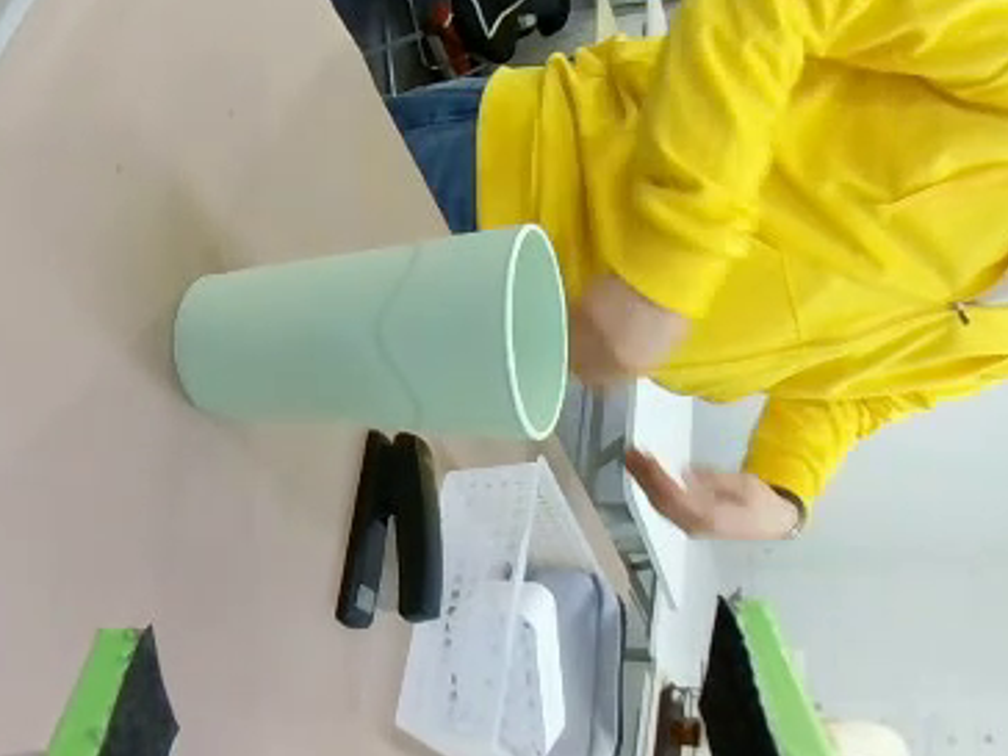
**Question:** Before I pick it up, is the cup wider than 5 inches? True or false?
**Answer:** False

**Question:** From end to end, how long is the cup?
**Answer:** Roughly 6.9 inches

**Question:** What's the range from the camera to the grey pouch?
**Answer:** Roughly 32.7 inches

